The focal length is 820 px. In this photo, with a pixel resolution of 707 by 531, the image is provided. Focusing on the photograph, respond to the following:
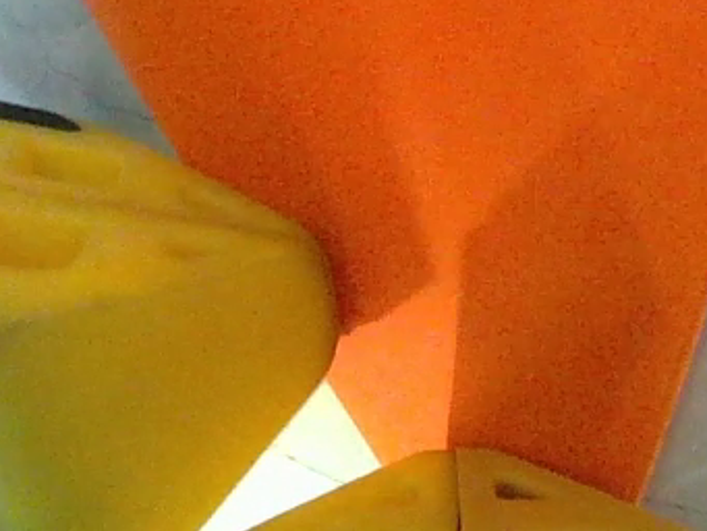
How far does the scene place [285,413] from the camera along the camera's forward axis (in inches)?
3.39

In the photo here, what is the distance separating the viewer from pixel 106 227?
7.6cm

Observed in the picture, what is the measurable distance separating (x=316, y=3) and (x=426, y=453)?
0.049 metres

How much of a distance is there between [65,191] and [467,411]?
0.045 meters

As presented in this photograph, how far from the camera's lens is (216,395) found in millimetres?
77

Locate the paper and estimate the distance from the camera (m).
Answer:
(477, 42), 0.066 m

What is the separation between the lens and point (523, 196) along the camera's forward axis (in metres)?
0.070

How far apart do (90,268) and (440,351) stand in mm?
35

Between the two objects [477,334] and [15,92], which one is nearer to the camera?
[477,334]

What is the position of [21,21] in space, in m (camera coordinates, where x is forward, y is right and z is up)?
(0.115, -0.045, 0.034)

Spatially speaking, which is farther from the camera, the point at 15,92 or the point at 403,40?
the point at 15,92

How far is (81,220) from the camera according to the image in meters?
0.076

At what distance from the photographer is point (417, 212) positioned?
7.8 centimetres

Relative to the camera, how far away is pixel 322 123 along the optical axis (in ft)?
0.266

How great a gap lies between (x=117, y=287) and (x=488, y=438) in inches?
1.60

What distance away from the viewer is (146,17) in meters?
0.092

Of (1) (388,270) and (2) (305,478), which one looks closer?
(1) (388,270)

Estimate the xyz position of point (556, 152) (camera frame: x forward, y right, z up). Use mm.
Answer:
(66, 17, 9)
